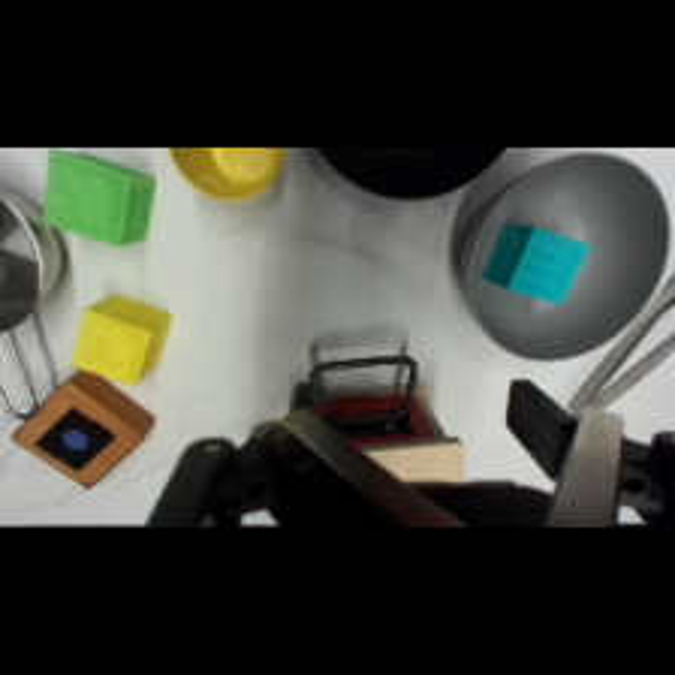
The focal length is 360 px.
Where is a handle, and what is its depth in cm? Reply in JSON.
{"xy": [16, 363], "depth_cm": 33.3}
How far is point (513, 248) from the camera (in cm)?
33.3
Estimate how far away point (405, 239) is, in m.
0.360
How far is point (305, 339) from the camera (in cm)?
38.7
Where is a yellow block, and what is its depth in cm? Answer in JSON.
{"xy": [122, 339], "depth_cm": 31.9}
